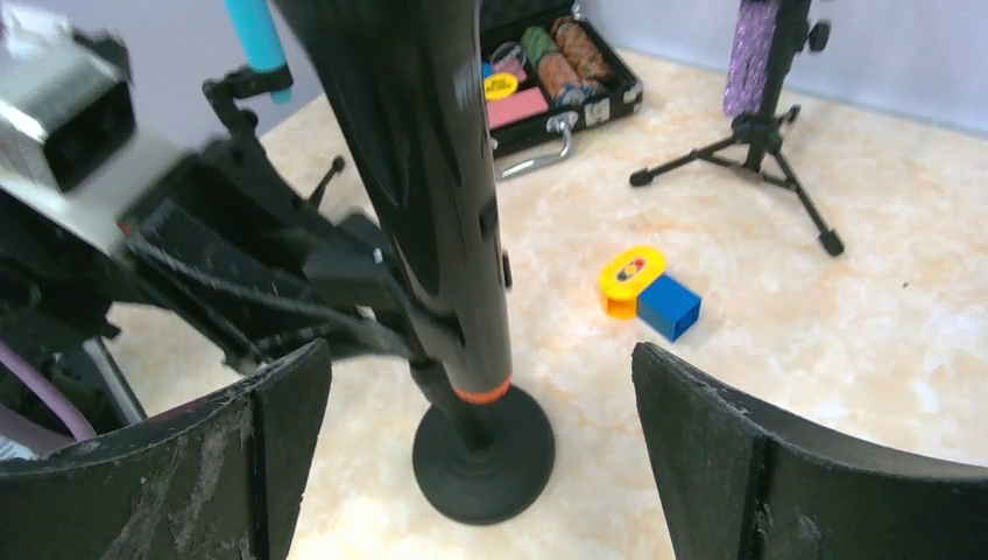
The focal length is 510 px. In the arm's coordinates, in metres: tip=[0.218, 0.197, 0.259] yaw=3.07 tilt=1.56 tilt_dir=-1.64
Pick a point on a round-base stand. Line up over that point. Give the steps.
Round-base stand: pixel (481, 484)
Where the gripper would land: (559, 546)
Offset right in the image ≈ -0.052 m
Offset up in the image ≈ 0.040 m
Image right, in the arm's axes = (cos(yaw), sin(yaw)) = (cos(3.07), sin(3.07)) = (-0.997, 0.072)
Image up, in the arm's axes = (-sin(yaw), cos(yaw)) = (-0.072, -0.997)
Move = offset right · image right + offset up · image up = -0.052 · (-0.997, 0.072) + 0.040 · (-0.072, -0.997) = (0.049, -0.044) m
Target = tip + move = (0.218, 0.197) + (0.049, -0.044) = (0.267, 0.153) m
Distance to move = √(0.049² + (-0.044)²) = 0.066 m
Lined up before moving (within 0.02 m)? 0.066 ≥ 0.02, so no
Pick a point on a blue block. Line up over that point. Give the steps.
Blue block: pixel (667, 300)
Where the gripper would land: (559, 546)
Offset right in the image ≈ 0.102 m
Offset up in the image ≈ 0.165 m
Image right, in the arm's axes = (cos(yaw), sin(yaw)) = (cos(3.07), sin(3.07)) = (-0.997, 0.072)
Image up, in the arm's axes = (-sin(yaw), cos(yaw)) = (-0.072, -0.997)
Move = offset right · image right + offset up · image up = 0.102 · (-0.997, 0.072) + 0.165 · (-0.072, -0.997) = (-0.114, -0.157) m
Target = tip + move = (0.218, 0.197) + (-0.114, -0.157) = (0.104, 0.040) m
Distance to move = √((-0.114)² + (-0.157)²) = 0.194 m
Lined up before moving (within 0.02 m)? 0.194 ≥ 0.02, so no
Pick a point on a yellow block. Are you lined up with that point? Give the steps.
Yellow block: pixel (636, 268)
Where the gripper would land: (559, 546)
Offset right in the image ≈ 0.085 m
Offset up in the image ≈ 0.201 m
Image right, in the arm's axes = (cos(yaw), sin(yaw)) = (cos(3.07), sin(3.07)) = (-0.997, 0.072)
Image up, in the arm's axes = (-sin(yaw), cos(yaw)) = (-0.072, -0.997)
Move = offset right · image right + offset up · image up = 0.085 · (-0.997, 0.072) + 0.201 · (-0.072, -0.997) = (-0.099, -0.194) m
Target = tip + move = (0.218, 0.197) + (-0.099, -0.194) = (0.119, 0.003) m
Distance to move = √((-0.099)² + (-0.194)²) = 0.218 m
Lined up (within 0.02 m)? 0.218 ≥ 0.02, so no
